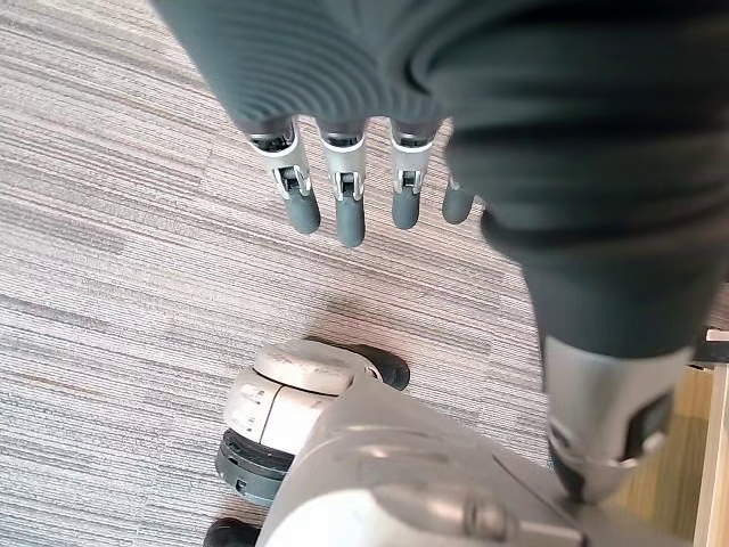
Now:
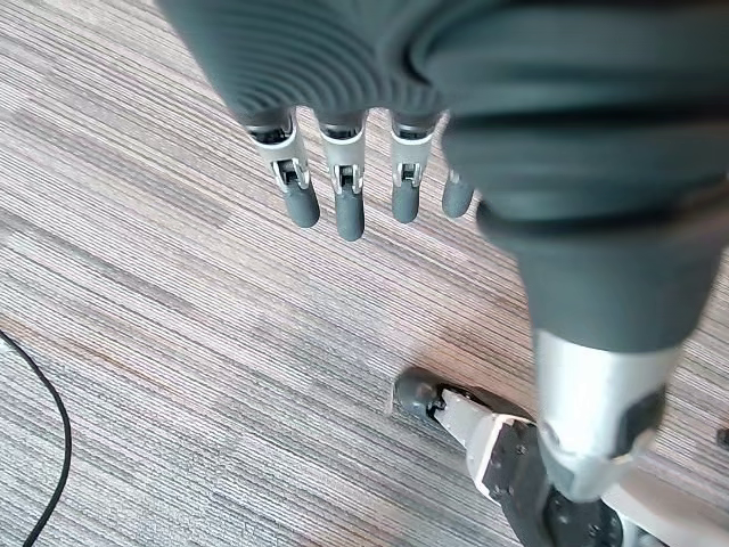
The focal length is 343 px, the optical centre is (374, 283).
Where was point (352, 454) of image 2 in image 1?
hidden
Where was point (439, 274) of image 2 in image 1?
[316, 261]
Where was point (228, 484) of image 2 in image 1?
[170, 456]
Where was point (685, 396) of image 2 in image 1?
[514, 320]
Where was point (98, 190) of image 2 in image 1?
[1, 240]
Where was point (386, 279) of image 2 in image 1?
[273, 273]
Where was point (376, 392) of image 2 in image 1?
hidden
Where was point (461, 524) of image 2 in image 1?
hidden
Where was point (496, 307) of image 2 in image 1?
[365, 279]
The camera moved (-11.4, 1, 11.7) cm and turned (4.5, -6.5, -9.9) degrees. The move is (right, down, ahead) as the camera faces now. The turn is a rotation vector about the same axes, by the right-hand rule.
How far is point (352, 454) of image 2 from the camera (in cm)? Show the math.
Match in image 1: hidden, so can't triangulate
Depth by eye ≈ 41.6 cm
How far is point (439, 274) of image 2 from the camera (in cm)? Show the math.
Match in image 1: (316, 261)
Lens distortion: small
With the camera's turn undone = (316, 261) rotated by (-4.5, 6.5, 9.9) degrees = (358, 282)
Disparity in x = 358 − 439 = -81 px
Pixels from centre = 358 − 374 = -16 px
Depth = (focal length × move right − pixels from centre × move ahead) / disparity = (343 × (-11.4) − (-16) × 11.7) / (-81) = (-3910.2 − (-187.2)) / (-81) = -3723 / (-81) = 46.0 cm
